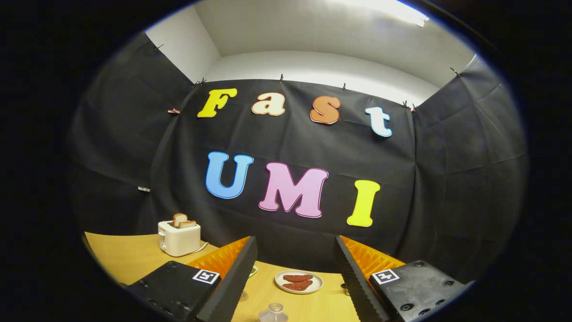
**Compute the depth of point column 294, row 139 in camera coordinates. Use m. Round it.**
0.95 meters

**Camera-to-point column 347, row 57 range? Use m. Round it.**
1.29 meters

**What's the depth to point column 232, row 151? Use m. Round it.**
0.99 meters

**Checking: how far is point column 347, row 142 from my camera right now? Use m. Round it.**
0.90 meters

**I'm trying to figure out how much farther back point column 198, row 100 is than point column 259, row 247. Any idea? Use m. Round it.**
0.48 meters

